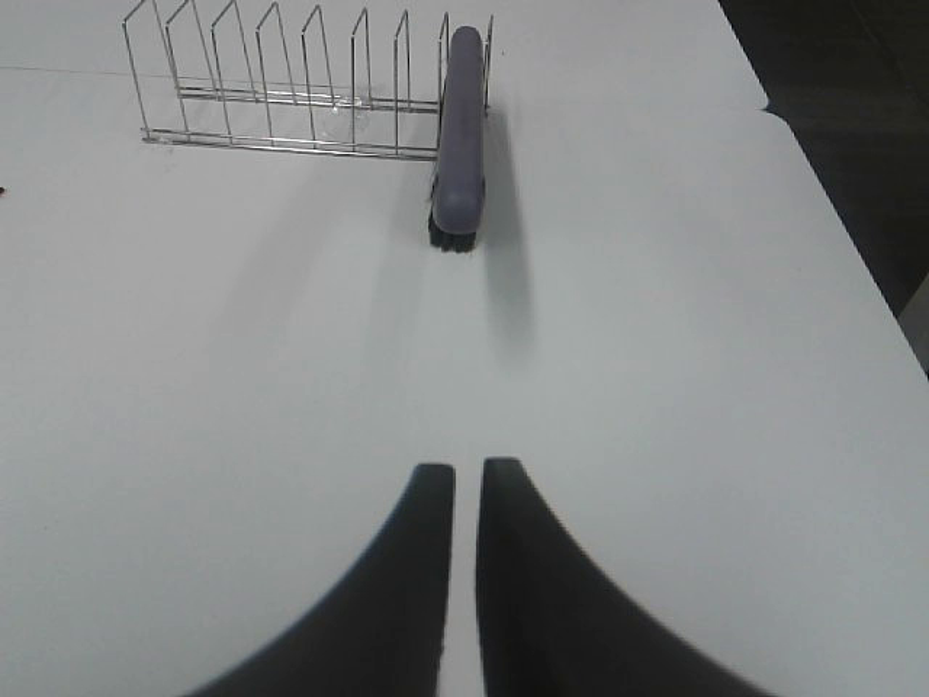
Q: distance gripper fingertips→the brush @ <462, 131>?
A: It's 14.9 inches.
